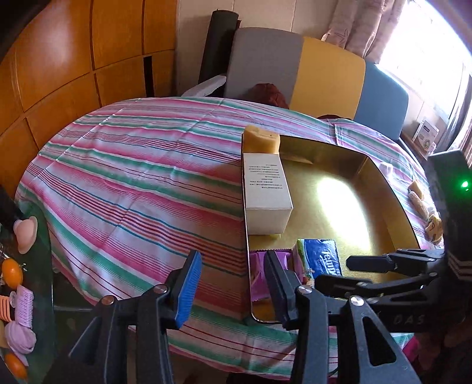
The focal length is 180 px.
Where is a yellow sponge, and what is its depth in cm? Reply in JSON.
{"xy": [261, 142], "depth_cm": 24.6}
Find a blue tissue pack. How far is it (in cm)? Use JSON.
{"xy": [321, 257], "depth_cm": 17.5}
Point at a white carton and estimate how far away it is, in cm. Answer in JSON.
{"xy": [265, 192], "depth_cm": 19.5}
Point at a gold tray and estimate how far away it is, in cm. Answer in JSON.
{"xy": [380, 177], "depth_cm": 25.9}
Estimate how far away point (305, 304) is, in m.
0.067
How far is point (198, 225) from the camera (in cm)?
22.7
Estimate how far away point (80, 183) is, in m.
0.254
